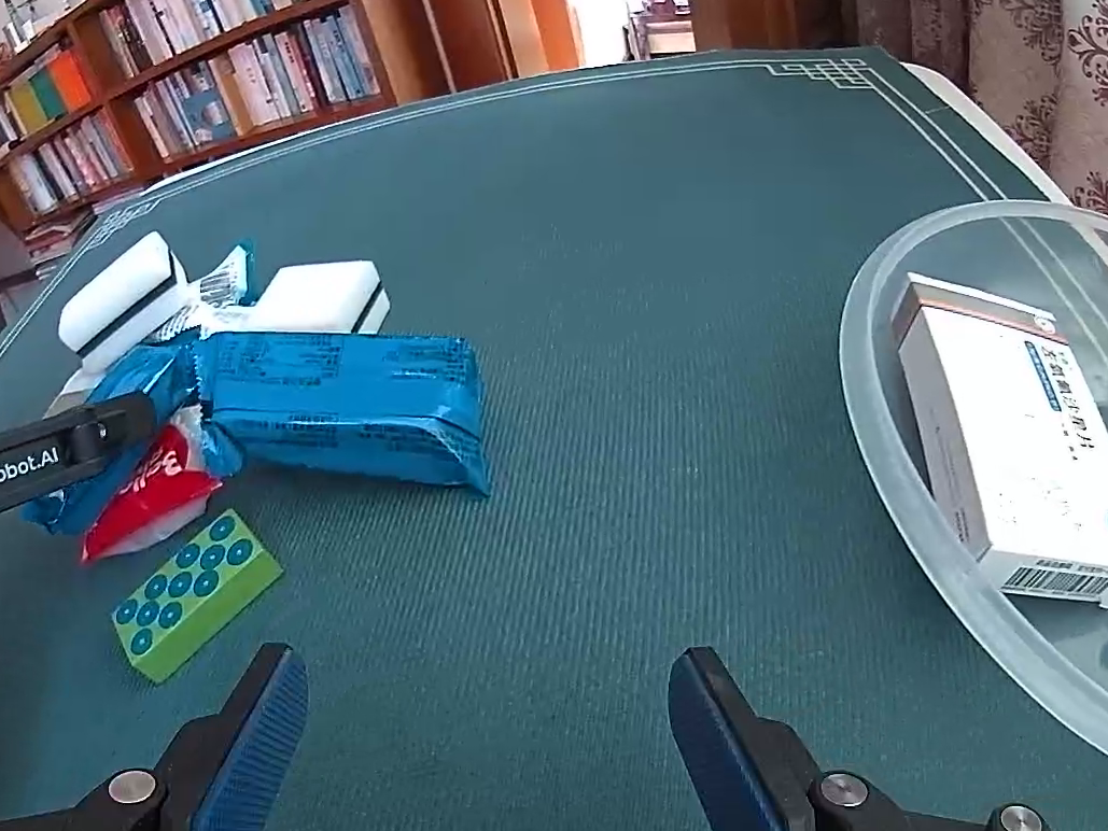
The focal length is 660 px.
The object referred to as the blue packet seen at x=341, y=404 is roughly 89 millimeters long.
distance from the white box seen at x=1029, y=486 to the blue packet seen at x=341, y=404 is roughly 196 millimeters
Of the red balloon-glue packet seen at x=168, y=491 and the white box seen at x=1029, y=486, the lower depth value goes to the white box.
Along the camera's viewing axis, the blue packet seen at x=341, y=404 is 201 millimeters out.
